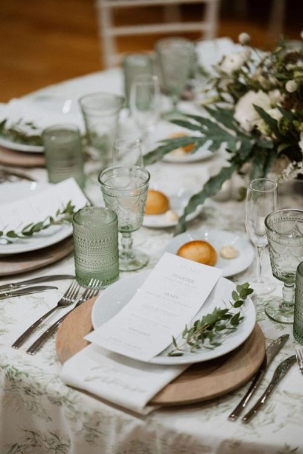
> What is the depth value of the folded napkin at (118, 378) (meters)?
About 1.36 m.
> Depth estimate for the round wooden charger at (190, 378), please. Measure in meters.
Roughly 1.37 m from the viewpoint.
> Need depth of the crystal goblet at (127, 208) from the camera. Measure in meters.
About 1.63 m from the camera.
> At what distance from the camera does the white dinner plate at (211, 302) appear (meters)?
Looks like 1.52 m.
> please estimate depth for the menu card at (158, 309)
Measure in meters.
I'd say 1.50 m.
